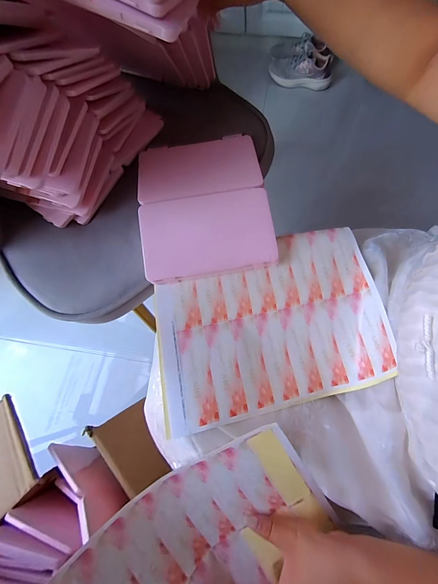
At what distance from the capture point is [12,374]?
91.6 cm

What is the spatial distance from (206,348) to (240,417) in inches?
3.40

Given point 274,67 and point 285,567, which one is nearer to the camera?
point 285,567

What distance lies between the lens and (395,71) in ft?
0.85

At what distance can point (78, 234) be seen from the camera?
1.306 ft

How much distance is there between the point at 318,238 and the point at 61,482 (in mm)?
502

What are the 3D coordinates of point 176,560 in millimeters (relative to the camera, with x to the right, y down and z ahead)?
(-42, 289, 348)

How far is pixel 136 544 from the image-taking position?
13.17 inches

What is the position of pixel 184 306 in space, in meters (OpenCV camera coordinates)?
(-0.041, 0.012, 0.365)

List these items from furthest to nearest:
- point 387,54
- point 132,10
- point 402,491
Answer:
1. point 402,491
2. point 387,54
3. point 132,10

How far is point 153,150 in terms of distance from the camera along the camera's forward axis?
40.8 cm

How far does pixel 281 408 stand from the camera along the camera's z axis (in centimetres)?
33.7

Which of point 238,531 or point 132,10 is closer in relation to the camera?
point 132,10

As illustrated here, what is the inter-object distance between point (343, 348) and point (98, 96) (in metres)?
0.46

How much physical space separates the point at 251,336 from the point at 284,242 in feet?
0.47

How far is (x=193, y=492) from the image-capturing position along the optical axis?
0.34 metres

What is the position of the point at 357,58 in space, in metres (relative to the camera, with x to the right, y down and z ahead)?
(0.167, -0.283, 0.272)

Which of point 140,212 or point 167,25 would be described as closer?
point 167,25

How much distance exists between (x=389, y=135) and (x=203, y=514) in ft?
4.63

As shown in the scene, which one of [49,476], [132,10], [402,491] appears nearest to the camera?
[132,10]

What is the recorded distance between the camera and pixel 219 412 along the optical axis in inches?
12.79

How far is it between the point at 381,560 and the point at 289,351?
21.1 centimetres

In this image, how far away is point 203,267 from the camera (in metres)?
0.36
